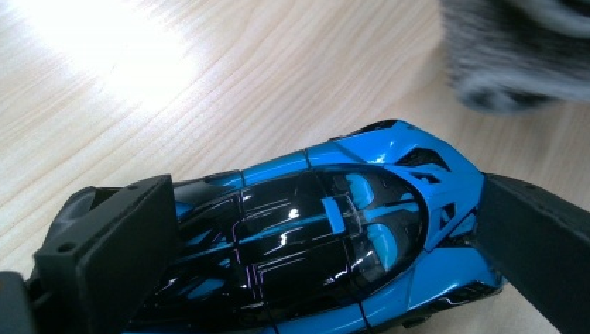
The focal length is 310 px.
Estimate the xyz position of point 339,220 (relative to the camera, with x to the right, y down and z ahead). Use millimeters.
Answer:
(14, 17, 98)

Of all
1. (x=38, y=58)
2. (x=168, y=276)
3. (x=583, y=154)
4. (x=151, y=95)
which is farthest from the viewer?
(x=38, y=58)

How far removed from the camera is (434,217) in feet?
0.332

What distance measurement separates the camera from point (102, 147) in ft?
0.500

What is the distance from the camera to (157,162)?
0.478ft

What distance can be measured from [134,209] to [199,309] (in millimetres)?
35

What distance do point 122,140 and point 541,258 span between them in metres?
0.169

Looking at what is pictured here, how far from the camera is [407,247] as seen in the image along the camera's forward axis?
9.6cm

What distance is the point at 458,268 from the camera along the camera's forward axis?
9.5 centimetres

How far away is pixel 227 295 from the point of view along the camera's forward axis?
0.298 ft

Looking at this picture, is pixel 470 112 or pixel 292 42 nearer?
pixel 470 112

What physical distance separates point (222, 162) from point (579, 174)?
156mm

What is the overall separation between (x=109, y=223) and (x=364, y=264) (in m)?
0.069

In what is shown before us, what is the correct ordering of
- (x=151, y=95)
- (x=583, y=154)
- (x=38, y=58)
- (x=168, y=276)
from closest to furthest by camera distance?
(x=168, y=276), (x=583, y=154), (x=151, y=95), (x=38, y=58)

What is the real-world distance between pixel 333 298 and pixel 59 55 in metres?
0.214

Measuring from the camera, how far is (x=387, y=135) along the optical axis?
0.378 ft

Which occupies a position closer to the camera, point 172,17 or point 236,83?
point 236,83

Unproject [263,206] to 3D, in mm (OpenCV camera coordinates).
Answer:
(-11, 13, 102)

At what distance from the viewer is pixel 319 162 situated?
0.368 feet

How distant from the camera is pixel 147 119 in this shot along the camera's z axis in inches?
6.27

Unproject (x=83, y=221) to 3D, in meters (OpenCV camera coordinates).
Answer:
(-0.044, 0.011, 0.063)

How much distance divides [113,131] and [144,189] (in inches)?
3.97

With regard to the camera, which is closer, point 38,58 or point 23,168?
point 23,168
